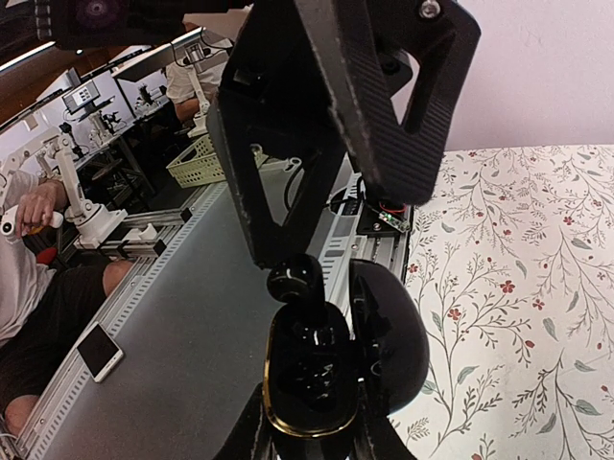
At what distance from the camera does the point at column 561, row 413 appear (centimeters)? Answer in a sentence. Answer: The distance from the camera to the point at column 561, row 413 is 20.7 centimetres.
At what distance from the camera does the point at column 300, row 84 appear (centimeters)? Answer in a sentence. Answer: The distance from the camera to the point at column 300, row 84 is 13.4 centimetres.
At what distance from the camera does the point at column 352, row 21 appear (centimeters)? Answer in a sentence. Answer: The distance from the camera to the point at column 352, row 21 is 6.1 centimetres.
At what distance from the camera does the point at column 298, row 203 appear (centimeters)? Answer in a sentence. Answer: The distance from the camera to the point at column 298, row 203 is 12.5 centimetres.
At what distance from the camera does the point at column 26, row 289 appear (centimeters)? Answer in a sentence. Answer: The distance from the camera to the point at column 26, row 289 is 67.2 centimetres.
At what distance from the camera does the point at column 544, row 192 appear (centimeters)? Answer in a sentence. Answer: The distance from the camera to the point at column 544, row 192 is 43.3 centimetres.
